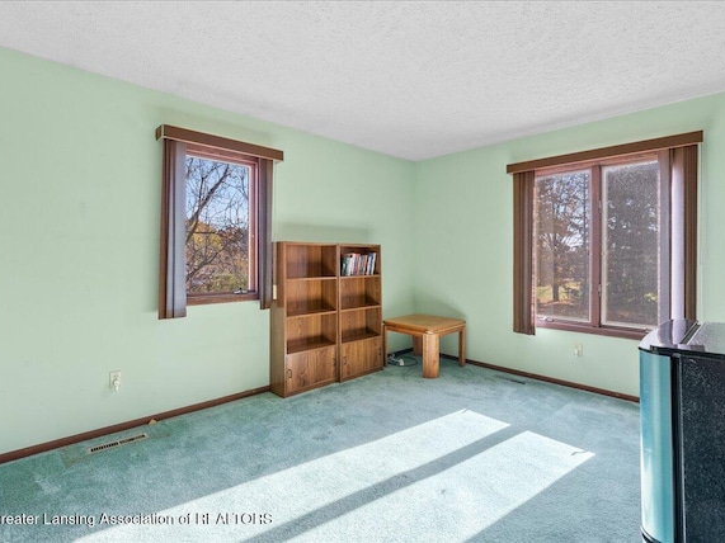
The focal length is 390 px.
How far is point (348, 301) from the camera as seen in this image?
4.10 m

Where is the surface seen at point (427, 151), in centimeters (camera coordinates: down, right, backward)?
(-137, 74, -443)

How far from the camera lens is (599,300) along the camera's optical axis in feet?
11.4

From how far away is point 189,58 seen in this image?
7.72 feet

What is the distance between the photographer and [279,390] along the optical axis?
3.32m

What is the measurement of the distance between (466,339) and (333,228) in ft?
6.35

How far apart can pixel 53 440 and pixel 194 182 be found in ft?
6.50

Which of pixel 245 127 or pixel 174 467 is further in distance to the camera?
pixel 245 127

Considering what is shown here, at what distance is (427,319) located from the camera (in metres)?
4.41

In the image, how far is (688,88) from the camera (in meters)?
2.80

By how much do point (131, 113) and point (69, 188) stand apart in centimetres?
68

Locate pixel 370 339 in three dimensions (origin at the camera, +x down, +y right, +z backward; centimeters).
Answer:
(70, 8, -399)

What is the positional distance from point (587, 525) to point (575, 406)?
1.56 meters

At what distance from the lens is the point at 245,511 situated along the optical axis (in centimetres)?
182

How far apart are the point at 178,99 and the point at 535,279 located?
11.5 ft

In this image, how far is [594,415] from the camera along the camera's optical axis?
296cm

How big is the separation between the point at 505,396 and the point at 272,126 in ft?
10.3

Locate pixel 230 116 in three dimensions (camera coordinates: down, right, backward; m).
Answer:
(-1.29, -1.09, -3.18)

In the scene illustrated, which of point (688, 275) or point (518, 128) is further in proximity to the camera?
point (518, 128)

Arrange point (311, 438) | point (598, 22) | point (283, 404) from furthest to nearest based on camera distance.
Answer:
point (283, 404) → point (311, 438) → point (598, 22)

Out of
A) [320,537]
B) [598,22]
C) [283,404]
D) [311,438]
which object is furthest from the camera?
[283,404]

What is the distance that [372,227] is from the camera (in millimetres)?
4410

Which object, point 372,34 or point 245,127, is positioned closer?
point 372,34
